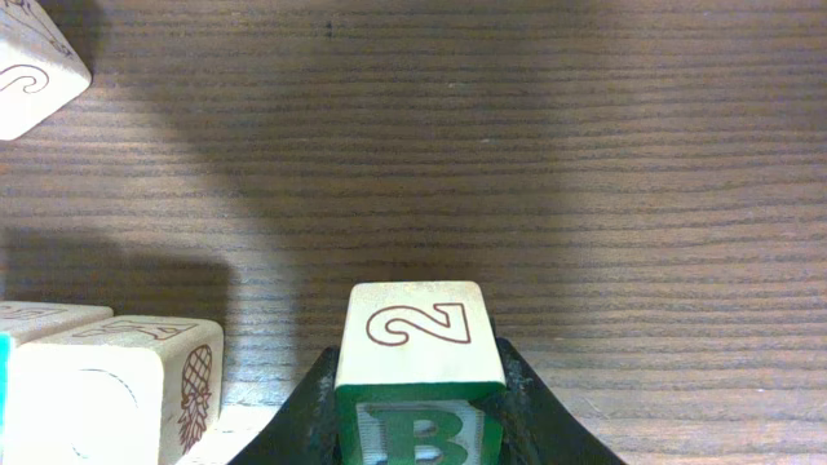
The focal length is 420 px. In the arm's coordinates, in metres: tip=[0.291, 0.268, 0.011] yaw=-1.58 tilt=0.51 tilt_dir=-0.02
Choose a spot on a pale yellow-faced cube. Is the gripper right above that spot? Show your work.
Pale yellow-faced cube: at (44, 72)
Going straight down, the gripper lands at: (408, 384)
Offset right in the image ~ -0.090 m
Offset up in the image ~ 0.073 m
Image right, in the arm's axes = (cos(yaw), sin(yaw)) = (cos(-1.58), sin(-1.58)) = (-0.009, -1.000)
Image up, in the arm's axes = (-sin(yaw), cos(yaw)) = (1.000, -0.009)
Move = offset right * image right + offset up * image up = -0.090 * (-0.009, -1.000) + 0.073 * (1.000, -0.009) = (0.074, 0.089) m
Target = tip + move = (0.291, 0.268) + (0.074, 0.089) = (0.365, 0.357) m
Length of the move = sqrt(0.074**2 + 0.089**2) = 0.116 m
Lined up (within 0.02 m)? 0.116 >= 0.02, so no
